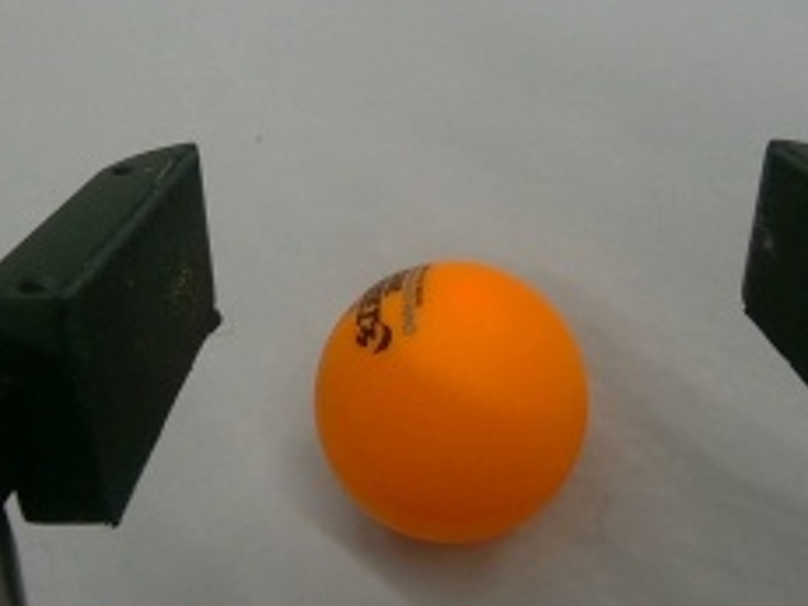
- teleop here, will the ball fit between the pads at 0.017 m open?
1: No
2: Yes
- 1: No
